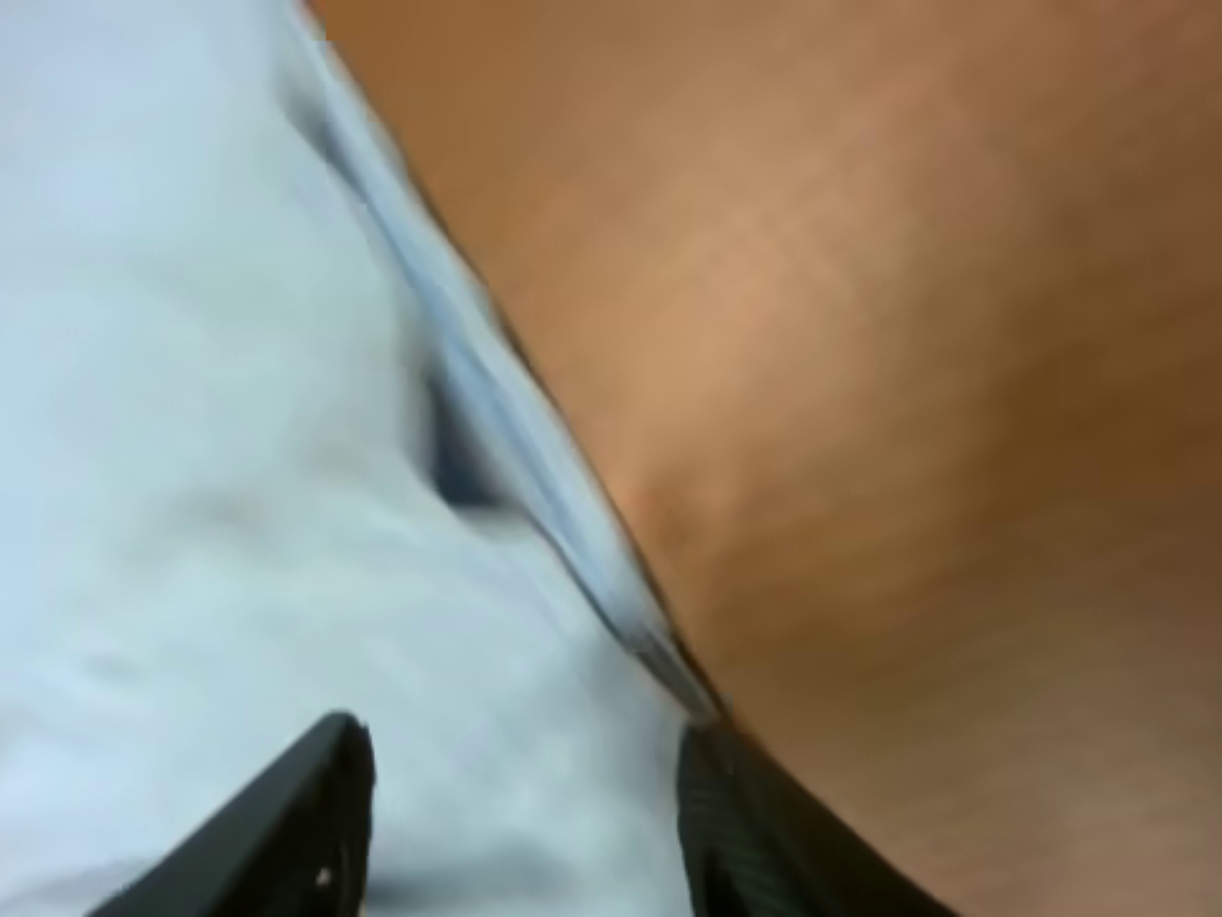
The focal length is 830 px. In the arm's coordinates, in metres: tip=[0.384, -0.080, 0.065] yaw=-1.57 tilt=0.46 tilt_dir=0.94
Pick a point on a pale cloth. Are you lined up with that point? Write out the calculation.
Pale cloth: pixel (47, 459)
Spot straight below the gripper: (661, 578)
Offset right in the image ~ -0.171 m
Offset up in the image ~ 0.011 m
Image right, in the arm's axes = (cos(yaw), sin(yaw)) = (cos(-1.57), sin(-1.57)) = (0.001, -1.000)
Image up, in the arm's axes = (-sin(yaw), cos(yaw)) = (1.000, 0.001)
Move = offset right * image right + offset up * image up = -0.171 * (0.001, -1.000) + 0.011 * (1.000, 0.001) = (0.011, 0.171) m
Goal = tip + move = (0.384, -0.080) + (0.011, 0.171) = (0.395, 0.091) m
Distance to move = sqrt(0.011**2 + 0.171**2) = 0.171 m
Lined up (within 0.02 m)? 0.171 >= 0.02, so no
